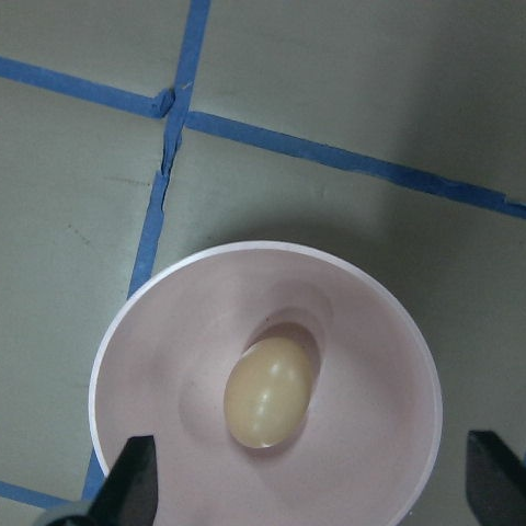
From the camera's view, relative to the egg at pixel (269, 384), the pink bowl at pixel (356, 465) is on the right.
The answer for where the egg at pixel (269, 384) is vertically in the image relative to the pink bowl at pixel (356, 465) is up.
